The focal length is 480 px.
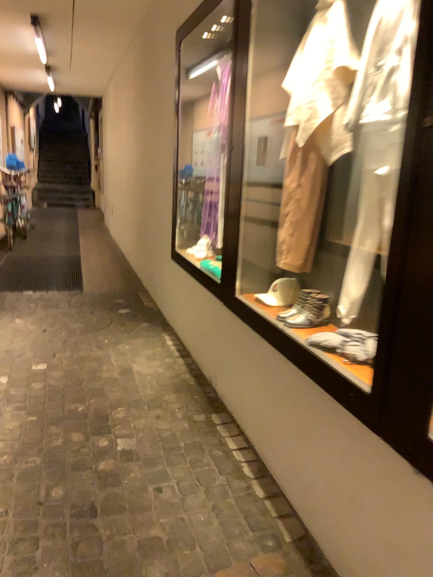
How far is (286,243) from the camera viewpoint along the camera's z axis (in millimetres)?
2143

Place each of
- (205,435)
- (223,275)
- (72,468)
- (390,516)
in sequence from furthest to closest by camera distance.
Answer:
(223,275) > (205,435) > (72,468) > (390,516)

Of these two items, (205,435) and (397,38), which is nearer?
(397,38)

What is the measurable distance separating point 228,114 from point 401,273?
1.79 metres

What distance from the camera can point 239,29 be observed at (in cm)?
216

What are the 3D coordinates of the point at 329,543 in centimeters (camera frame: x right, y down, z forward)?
(38, 87, 160)

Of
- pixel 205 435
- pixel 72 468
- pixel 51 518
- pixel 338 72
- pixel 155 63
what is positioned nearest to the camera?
pixel 51 518

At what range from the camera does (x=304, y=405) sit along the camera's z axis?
1744mm

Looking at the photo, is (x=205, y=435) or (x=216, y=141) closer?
(x=205, y=435)

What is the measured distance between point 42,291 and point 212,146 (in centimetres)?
231

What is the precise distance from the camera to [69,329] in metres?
3.57

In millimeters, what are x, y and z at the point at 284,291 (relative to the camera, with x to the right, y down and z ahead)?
(318, 40, 2232)

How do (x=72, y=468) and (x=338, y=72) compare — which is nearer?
(x=338, y=72)

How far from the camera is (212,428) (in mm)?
2363

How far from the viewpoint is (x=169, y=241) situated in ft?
13.0

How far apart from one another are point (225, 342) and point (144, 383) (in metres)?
0.59

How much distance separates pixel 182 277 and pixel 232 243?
1041 millimetres

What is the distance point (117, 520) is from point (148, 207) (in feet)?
10.6

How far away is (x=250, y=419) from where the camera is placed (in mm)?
2234

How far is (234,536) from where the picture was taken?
168cm

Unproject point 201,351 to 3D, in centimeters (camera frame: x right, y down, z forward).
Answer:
(-9, 44, 302)

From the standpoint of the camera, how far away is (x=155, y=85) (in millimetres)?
4180

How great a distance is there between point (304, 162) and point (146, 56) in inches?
124
